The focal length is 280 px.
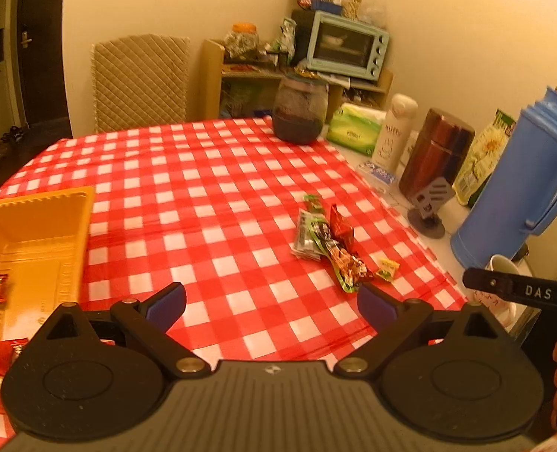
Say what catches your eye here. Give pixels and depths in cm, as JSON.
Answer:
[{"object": "yellow tray", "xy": [37, 236], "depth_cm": 29.8}, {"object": "checked worktop", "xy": [190, 191], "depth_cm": 45.1}]

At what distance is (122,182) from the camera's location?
43.7cm

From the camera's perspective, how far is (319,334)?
29.9 centimetres

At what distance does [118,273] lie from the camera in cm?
30.6

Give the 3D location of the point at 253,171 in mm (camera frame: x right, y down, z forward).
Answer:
(-49, -106, 529)

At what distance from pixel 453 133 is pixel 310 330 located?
44.6 cm

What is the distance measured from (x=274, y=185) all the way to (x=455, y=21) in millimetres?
1145

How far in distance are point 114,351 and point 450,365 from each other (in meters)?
0.086

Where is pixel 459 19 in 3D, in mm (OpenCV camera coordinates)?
(784, -867, 734)

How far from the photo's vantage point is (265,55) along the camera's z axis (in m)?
1.066

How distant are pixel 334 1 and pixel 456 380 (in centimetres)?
165.5

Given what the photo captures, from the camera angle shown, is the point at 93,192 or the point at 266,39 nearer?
the point at 93,192

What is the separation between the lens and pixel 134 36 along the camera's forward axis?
2.743 ft

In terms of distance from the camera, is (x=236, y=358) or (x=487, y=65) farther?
(x=487, y=65)

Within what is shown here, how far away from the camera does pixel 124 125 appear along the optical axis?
1046mm

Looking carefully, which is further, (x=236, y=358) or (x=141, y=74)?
(x=141, y=74)

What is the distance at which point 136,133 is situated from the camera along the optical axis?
1.917 feet

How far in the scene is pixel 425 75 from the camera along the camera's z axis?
104.6 cm
